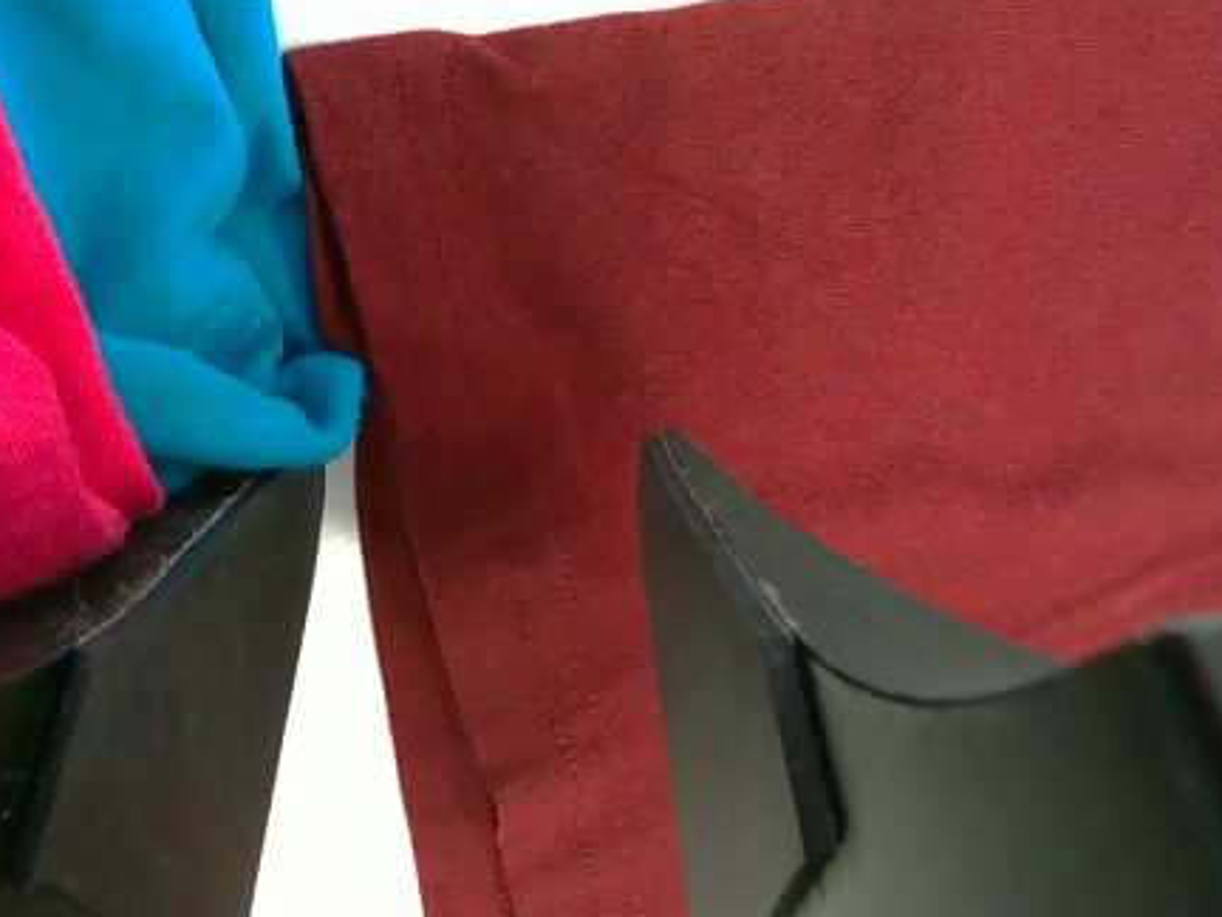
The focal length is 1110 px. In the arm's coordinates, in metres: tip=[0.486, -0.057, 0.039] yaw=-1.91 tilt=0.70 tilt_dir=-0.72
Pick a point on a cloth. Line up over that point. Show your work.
Cloth: pixel (1025, 264)
Going straight down, the gripper lands at: (460, 426)
Gap right in the image ≈ 0.092 m
Gap up in the image ≈ 0.020 m
Image right, in the arm's axes = (cos(yaw), sin(yaw)) = (cos(-1.91), sin(-1.91)) = (-0.333, -0.943)
Image up, in the arm's axes = (-sin(yaw), cos(yaw)) = (0.943, -0.333)
Move = gap right · image right + gap up · image up = 0.092 · (-0.333, -0.943) + 0.020 · (0.943, -0.333) = (-0.012, -0.093) m
New position = tip + move = (0.486, -0.057) + (-0.012, -0.093) = (0.474, -0.150) m
Length of the move = √((-0.012)² + (-0.093)²) = 0.094 m
Lined up before the move (within 0.02 m)? 0.094 ≥ 0.02, so no
